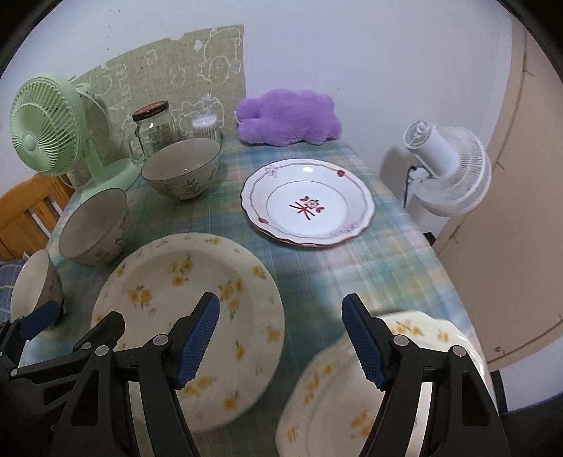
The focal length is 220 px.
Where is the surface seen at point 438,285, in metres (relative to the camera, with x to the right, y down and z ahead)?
(0.203, 0.058, 0.220)

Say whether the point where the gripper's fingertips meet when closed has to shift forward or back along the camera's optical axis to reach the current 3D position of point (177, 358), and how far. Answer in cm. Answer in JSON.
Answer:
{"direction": "back", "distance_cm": 6.3}

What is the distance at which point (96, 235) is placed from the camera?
9.42 inches

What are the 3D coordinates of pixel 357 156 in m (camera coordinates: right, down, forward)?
(0.162, -0.175, 0.408)

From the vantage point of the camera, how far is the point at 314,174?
33.1cm

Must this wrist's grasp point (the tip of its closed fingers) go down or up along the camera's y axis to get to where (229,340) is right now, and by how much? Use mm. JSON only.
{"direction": "down", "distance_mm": 56}

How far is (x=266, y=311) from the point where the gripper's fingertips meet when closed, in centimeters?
5.5

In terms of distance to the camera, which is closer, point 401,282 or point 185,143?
point 401,282

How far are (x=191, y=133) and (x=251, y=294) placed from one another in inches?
17.26

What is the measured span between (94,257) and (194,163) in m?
0.22

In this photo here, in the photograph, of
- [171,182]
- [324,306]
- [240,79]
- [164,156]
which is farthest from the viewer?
[240,79]

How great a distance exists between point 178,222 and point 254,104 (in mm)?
295

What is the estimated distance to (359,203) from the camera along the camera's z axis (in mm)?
280

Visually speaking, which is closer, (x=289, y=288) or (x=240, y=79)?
(x=289, y=288)

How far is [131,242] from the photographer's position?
0.876 feet

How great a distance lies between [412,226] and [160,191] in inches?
14.67

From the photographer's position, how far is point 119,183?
345 mm

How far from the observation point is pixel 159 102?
299 millimetres

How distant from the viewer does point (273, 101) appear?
1.245 feet

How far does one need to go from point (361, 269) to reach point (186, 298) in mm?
201

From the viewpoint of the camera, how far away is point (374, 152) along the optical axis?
605 millimetres

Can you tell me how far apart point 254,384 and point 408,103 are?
2.432 ft

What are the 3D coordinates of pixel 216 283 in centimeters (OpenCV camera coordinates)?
(-6.5, 4.5, 21.6)

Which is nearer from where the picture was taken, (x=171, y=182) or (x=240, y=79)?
(x=171, y=182)

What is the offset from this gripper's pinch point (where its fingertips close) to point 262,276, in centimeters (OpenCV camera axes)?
(-1.7, -0.3, 7.1)

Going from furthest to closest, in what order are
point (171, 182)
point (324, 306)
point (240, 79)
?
point (240, 79) > point (171, 182) > point (324, 306)

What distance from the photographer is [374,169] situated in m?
0.66
